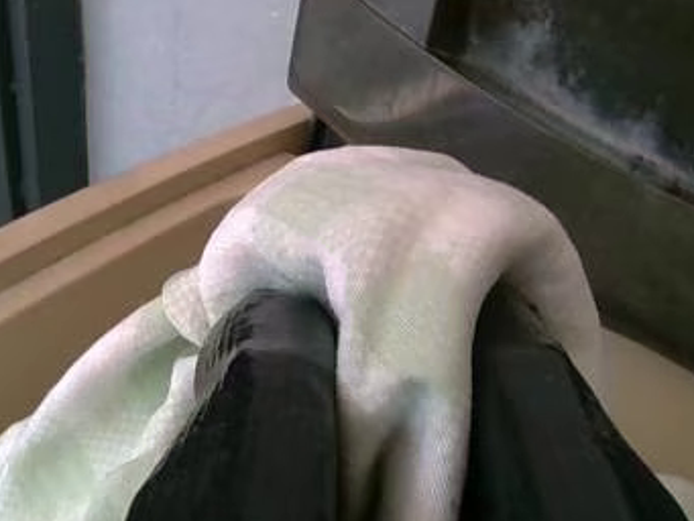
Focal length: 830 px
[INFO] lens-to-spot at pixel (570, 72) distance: 26.4 centimetres
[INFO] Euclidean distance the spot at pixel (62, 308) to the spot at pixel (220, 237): 16.6 centimetres
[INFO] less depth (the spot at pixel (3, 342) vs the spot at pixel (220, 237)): the spot at pixel (220, 237)
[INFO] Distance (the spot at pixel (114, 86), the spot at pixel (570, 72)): 45.7 centimetres
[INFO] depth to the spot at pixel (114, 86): 63.7 centimetres
